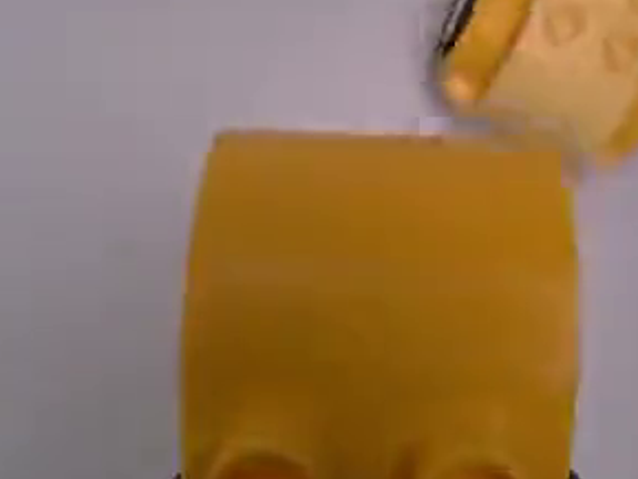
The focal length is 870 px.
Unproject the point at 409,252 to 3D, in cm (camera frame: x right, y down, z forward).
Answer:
(0.8, 0.1, 7.2)

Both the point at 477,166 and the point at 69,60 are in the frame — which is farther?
the point at 69,60

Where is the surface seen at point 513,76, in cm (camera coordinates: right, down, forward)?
(4.7, -3.9, 20.3)

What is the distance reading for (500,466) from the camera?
70 millimetres

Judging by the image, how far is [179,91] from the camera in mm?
233

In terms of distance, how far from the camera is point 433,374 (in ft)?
0.233

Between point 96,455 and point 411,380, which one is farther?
point 96,455

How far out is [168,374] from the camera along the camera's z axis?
9.28 inches

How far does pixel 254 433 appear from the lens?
7.2 centimetres

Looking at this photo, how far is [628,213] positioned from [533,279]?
0.183 m

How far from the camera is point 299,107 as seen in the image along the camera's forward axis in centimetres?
23.5

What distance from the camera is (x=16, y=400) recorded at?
0.234 metres

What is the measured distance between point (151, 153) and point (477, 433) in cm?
17.6

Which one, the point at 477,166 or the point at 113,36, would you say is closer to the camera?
the point at 477,166

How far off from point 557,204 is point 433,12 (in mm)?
170

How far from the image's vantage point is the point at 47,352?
0.768 ft

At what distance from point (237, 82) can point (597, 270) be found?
0.113 metres

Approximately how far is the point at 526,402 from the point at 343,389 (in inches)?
0.60

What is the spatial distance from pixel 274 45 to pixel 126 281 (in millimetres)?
75

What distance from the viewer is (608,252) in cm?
24.0

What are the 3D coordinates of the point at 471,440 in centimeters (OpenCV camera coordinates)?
(1.3, 1.6, 7.1)
